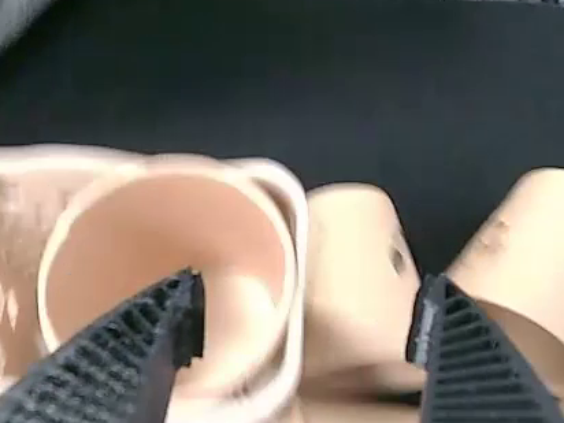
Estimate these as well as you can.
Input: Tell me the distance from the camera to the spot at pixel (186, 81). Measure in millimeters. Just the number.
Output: 378
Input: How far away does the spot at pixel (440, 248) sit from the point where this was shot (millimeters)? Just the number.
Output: 336
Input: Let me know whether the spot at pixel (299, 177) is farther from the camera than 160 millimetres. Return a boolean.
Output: true
